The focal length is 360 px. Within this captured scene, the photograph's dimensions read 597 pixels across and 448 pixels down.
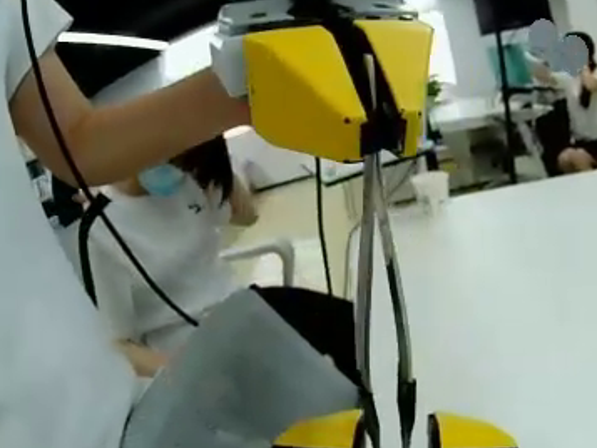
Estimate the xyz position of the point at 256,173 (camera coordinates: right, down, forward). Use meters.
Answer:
(-0.570, -0.667, 4.673)

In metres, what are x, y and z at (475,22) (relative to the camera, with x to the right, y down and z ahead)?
(2.017, -2.597, 3.514)

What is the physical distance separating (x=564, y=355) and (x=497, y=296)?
0.425ft

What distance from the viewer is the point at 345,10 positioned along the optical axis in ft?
0.40

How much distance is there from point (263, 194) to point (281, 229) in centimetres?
160.6

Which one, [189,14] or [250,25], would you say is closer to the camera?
[250,25]

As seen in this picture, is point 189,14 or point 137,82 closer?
point 189,14

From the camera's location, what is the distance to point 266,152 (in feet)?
14.99

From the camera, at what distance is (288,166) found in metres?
4.57

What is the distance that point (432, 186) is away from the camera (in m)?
0.63

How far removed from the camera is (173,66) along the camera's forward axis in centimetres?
471.4

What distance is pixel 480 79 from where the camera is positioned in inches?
146.85

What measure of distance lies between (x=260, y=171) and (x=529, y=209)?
425.4 centimetres

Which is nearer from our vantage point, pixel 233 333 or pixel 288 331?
pixel 233 333

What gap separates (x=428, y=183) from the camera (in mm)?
629

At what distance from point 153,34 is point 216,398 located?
524.2 cm

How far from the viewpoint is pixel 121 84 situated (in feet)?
16.16
